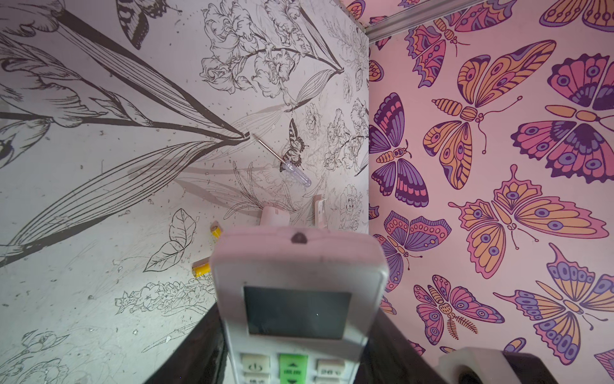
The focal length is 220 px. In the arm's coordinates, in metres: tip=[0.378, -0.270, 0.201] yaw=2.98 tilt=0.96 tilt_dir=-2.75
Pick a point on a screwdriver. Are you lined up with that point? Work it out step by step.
Screwdriver: pixel (286, 163)
Spot straight below the gripper: (293, 312)
Error right in the image ≈ 0.200 m (measured in the arm's xy plane; from this camera angle, the point appears left of the landing spot)
Error up in the image ≈ 0.083 m
Image right, in the arm's axes = (cos(yaw), sin(yaw)) = (cos(2.98), sin(2.98)) = (-0.987, 0.161)
Image up, in the arm's axes = (-sin(yaw), cos(yaw)) = (-0.161, -0.987)
Move = error right × image right + error up × image up = 0.200 × (-0.987, 0.161) + 0.083 × (-0.161, -0.987) = (-0.211, -0.050) m
New position = tip + move = (0.378, -0.270) + (-0.211, -0.050) = (0.167, -0.320) m
Length of the move = √((-0.211)² + (-0.050)²) = 0.217 m
Lined up (within 0.02 m)? 0.217 ≥ 0.02, so no
